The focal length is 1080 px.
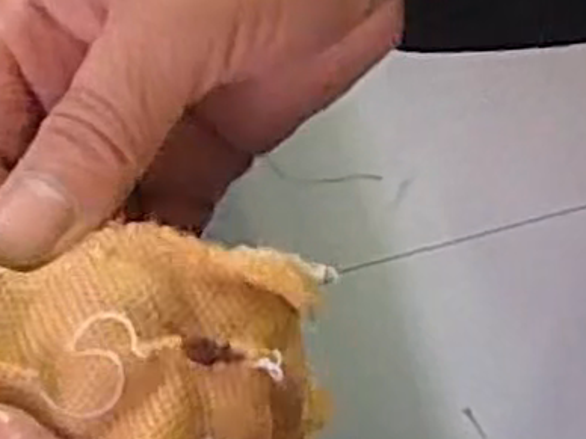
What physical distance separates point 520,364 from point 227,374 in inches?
19.09

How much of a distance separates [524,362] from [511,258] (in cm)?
6.2

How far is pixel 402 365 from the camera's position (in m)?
0.64

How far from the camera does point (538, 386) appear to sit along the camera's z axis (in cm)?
64.4

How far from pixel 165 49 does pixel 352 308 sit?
1.511 feet

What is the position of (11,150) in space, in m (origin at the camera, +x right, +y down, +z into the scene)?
(-0.057, -0.014, 0.217)

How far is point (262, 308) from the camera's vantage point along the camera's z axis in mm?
193

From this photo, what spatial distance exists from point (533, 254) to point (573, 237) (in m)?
0.03

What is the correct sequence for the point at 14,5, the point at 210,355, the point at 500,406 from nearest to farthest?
the point at 210,355 → the point at 14,5 → the point at 500,406

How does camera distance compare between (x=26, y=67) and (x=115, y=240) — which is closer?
(x=115, y=240)

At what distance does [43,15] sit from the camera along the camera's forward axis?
213 millimetres

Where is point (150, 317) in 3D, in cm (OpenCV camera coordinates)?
(-2.5, 1.7, 18.8)

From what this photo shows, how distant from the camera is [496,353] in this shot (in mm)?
647

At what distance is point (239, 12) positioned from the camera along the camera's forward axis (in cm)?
19.8

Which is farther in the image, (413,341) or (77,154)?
(413,341)

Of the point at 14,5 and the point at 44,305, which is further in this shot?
the point at 14,5

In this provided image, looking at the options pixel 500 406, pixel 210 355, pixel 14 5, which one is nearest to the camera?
pixel 210 355

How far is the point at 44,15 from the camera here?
21.3 centimetres

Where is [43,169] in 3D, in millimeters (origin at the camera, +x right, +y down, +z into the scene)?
(-46, -9, 199)

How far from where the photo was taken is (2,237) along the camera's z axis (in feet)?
0.64

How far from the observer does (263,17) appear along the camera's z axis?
0.661 feet
